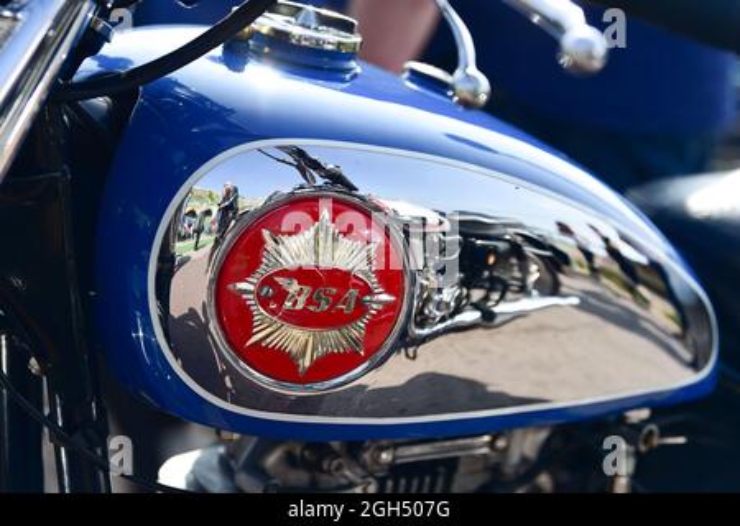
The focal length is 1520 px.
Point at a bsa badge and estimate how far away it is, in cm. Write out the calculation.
Pixel: (311, 291)
Endpoints: (249, 370), (374, 214)
Size in the image = √((374 − 249)² + (370 − 214)²) = 200 px
Physical size ≈ 12.7 cm
Depth = focal length × physical size ÷ size in the image = 1520 × 12.7 ÷ 200 = 96.5 cm
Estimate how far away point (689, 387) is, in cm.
114.2
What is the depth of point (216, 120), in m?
0.955
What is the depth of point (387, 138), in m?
0.987
